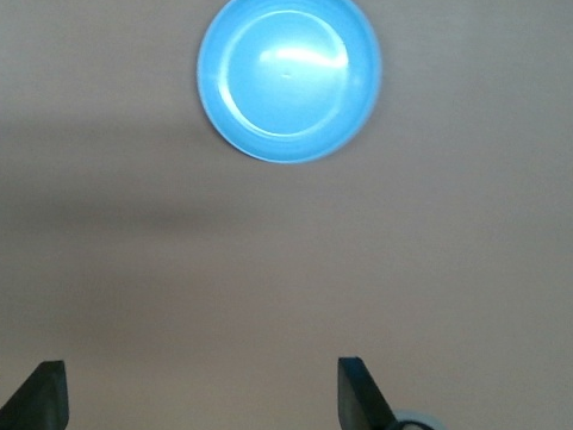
[request] Could you work out how far sideways the hand needs to shift to line up with the blue plate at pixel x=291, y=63 (cm)? Count right as positive.
[reply] +7.9
[request] the depth at the blue plate (cm)?
[reply] 51.9
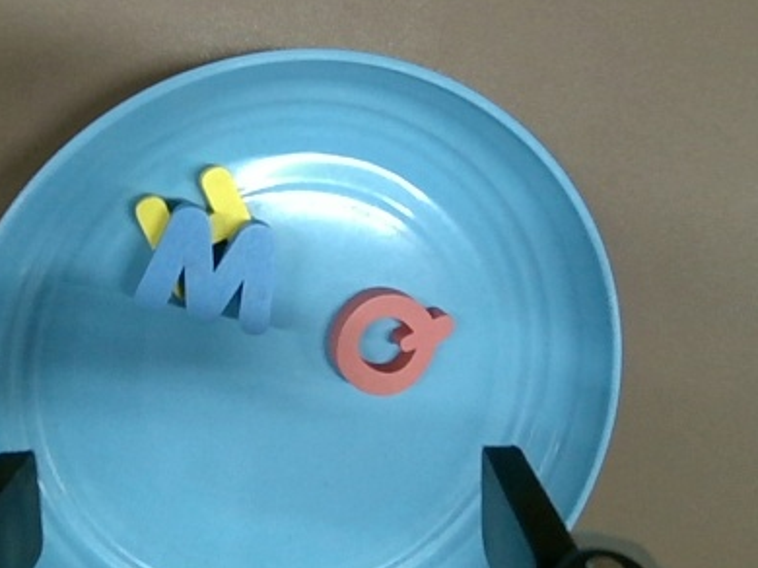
[request] Could you work out how far sideways the hand needs to shift to line up with the blue plate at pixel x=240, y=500 (cm)? Use signs: + is right.
[reply] -1.1
[request] the depth at the blue plate (cm)?
[reply] 23.3
